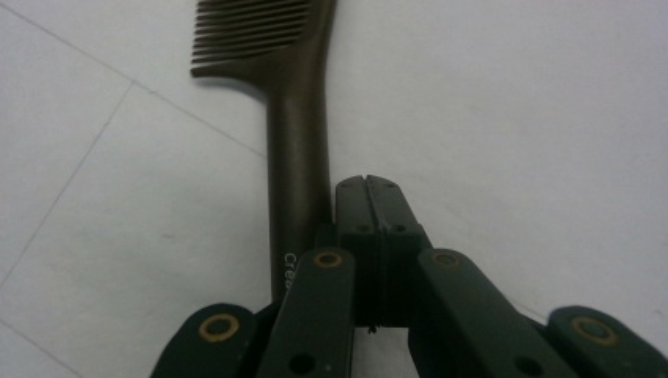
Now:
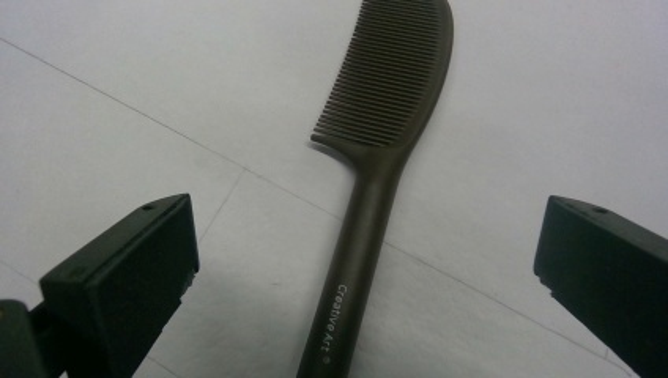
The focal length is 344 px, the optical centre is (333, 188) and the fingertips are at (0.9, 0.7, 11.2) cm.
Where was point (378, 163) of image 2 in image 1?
[286, 70]
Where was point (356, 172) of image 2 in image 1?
[263, 95]
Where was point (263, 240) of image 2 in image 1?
[153, 178]
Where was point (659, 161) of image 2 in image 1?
out of view
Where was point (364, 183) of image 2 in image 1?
[278, 102]
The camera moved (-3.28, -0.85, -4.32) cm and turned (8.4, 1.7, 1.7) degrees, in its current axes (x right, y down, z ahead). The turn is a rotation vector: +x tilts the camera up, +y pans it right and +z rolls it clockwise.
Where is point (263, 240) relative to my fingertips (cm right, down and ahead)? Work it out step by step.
In image 1: (153, 178)
Lens distortion: small
With the camera's turn undone = (153, 178) rotated by (-8.4, -1.7, -1.7) degrees = (139, 235)
Disparity in x = 139 − 263 = -124 px
Pixels from centre = 139 − 333 = -194 px
Depth = (focal length × move right − pixels from centre × move ahead) / disparity = (344 × (-3.28) − (-194) × (-4.32)) / (-124) = (-1128.32 − 838.08) / (-124) = -1966.4 / (-124) = 15.9 cm
Right of the camera = (x − centre x) × depth / focal length = (263 − 333) × 15.9 / 344 = -3.2 cm
Down from the camera = (y − centre y) × depth / focal length = (240 − 188) × 15.9 / 344 = 2.4 cm
Offset = (right, down, depth) − fingertips = (-3.2, 2.4, 15.9) − (0.9, 0.7, 11.2) = (-4.1, 1.7, 4.7) cm
Between the fingers? no
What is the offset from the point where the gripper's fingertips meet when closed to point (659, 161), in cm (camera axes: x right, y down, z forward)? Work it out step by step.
In image 1: out of view, so can't triangulate
Depth by eye ≈ 16.1 cm
Right of the camera = (x − centre x) × depth / focal length = (659 − 333) × 16.1 / 344 = 15.3 cm
Down from the camera = (y − centre y) × depth / focal length = (161 − 188) × 16.1 / 344 = -1.3 cm
Offset = (right, down, depth) − fingertips = (15.3, -1.3, 16.1) − (0.9, 0.7, 11.2) = (14.4, -2.0, 4.9) cm
Between the fingers? no
